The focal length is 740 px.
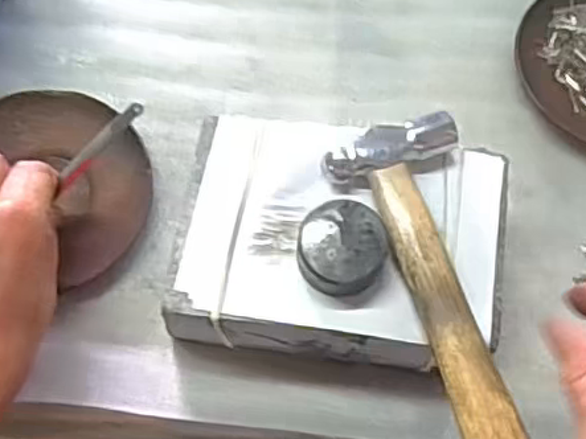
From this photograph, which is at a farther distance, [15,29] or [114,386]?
[15,29]

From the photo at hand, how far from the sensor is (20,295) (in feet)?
0.961

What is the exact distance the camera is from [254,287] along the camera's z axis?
32.5cm

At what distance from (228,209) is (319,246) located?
0.050 metres

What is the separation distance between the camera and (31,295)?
299 millimetres

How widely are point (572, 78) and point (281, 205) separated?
0.206m

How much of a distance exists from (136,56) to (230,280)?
0.562 feet

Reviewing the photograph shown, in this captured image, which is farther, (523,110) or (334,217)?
(523,110)

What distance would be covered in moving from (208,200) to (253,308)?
0.180 feet

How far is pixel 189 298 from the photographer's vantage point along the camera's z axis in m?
0.323

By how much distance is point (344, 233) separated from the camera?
1.031 feet

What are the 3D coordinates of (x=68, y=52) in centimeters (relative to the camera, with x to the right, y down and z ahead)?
(-13.0, -9.7, 42.7)

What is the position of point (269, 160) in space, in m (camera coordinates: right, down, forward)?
(-0.011, -0.027, 0.346)

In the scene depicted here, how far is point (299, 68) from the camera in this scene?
1.434 ft

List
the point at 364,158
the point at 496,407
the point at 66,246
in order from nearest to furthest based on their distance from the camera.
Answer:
1. the point at 496,407
2. the point at 364,158
3. the point at 66,246

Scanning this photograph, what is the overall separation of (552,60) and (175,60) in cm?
22.0

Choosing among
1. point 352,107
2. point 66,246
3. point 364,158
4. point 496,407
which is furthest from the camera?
point 352,107

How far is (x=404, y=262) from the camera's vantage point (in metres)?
0.316

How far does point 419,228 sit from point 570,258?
125 mm

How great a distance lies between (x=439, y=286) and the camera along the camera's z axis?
1.025 ft

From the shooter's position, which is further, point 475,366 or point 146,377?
point 146,377

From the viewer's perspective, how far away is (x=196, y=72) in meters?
0.430

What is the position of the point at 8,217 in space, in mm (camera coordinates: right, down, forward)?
(-111, -1, 287)
